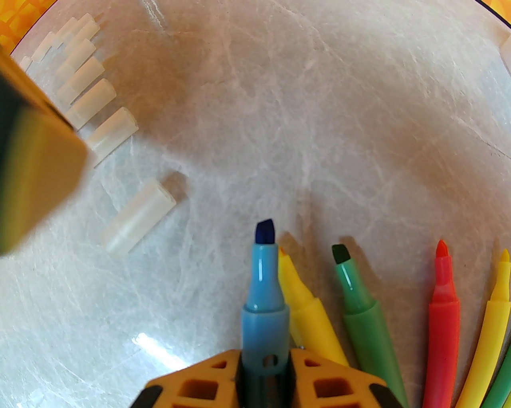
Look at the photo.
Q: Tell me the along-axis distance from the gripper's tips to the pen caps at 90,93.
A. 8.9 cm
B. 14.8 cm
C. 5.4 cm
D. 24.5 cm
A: A
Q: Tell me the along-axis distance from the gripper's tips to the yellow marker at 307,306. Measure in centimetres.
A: 0.9 cm
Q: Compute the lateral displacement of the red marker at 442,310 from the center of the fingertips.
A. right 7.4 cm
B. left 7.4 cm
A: A
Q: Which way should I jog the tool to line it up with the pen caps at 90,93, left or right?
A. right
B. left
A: B
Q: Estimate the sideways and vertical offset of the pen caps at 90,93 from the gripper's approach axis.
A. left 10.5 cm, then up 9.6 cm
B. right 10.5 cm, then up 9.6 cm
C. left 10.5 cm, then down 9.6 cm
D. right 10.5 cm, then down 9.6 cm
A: A
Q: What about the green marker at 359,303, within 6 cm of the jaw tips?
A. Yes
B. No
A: A
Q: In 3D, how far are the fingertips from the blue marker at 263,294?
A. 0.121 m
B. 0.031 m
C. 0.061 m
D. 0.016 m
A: B
